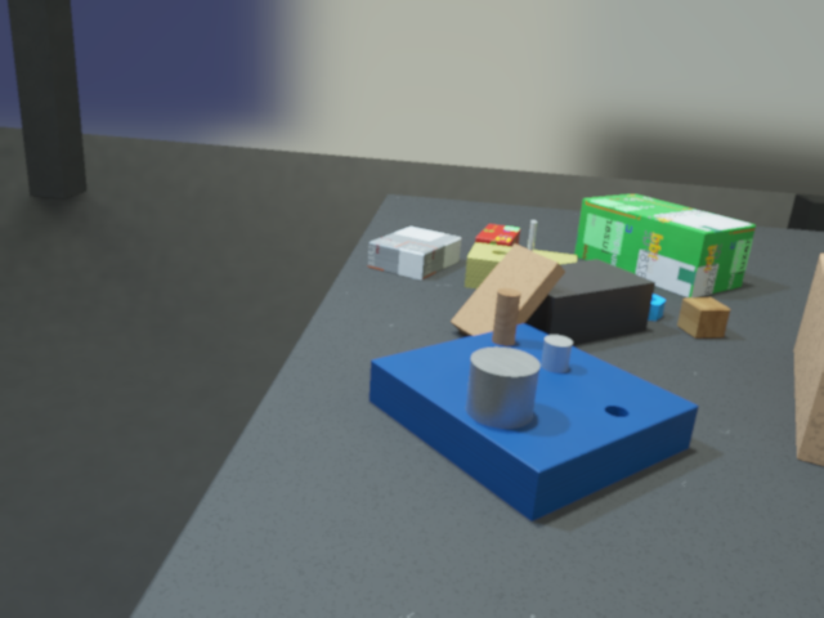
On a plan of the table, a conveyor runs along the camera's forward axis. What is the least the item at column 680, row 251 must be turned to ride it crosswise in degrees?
55 deg

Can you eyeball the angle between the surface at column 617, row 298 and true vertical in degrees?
0 deg

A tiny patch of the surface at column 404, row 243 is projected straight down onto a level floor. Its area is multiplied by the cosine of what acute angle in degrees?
2 deg

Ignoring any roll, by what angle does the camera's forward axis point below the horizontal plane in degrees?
20 deg

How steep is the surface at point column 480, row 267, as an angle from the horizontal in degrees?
90 deg

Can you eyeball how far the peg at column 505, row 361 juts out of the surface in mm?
26mm

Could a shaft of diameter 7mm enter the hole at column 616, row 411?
Yep

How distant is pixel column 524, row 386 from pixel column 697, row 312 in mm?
247mm

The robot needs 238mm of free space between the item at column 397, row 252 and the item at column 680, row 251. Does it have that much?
Nope

